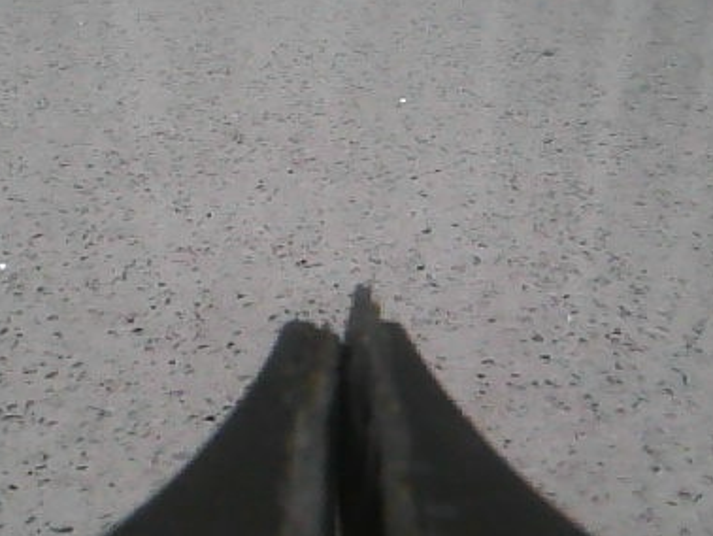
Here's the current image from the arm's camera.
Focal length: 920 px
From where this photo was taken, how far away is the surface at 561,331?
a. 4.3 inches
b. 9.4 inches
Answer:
b.
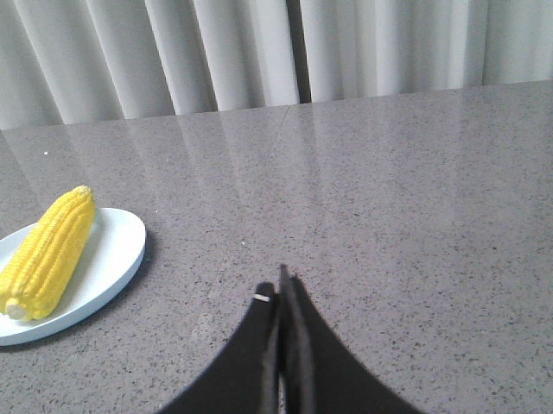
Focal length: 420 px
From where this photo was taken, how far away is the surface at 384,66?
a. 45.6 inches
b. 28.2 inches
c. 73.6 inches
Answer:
b.
